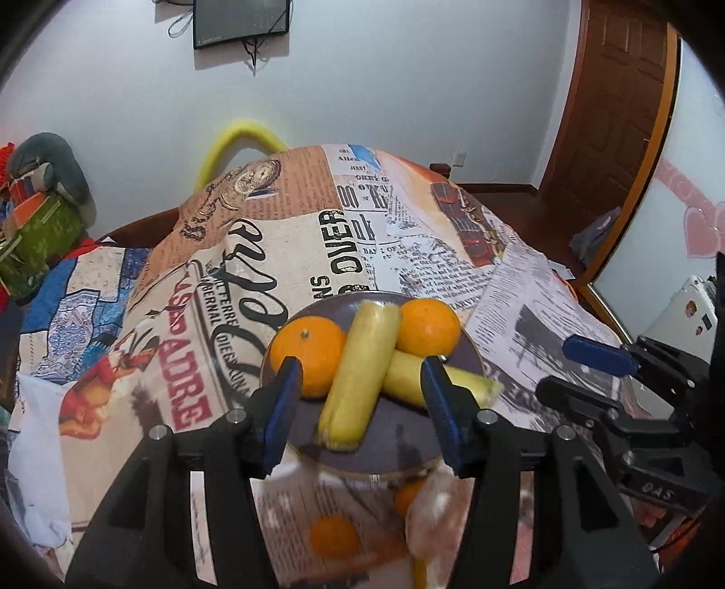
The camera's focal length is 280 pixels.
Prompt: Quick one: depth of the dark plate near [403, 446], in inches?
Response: 7.4 in from the camera.

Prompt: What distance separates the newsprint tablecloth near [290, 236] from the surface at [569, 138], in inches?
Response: roughly 85.1 in

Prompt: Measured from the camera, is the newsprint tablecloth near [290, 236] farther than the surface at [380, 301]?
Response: Yes

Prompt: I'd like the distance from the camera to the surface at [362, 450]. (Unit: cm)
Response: 18.3 cm or so.

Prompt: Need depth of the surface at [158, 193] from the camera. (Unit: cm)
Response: I'd estimate 105.1 cm.

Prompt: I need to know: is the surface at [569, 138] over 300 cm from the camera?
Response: No

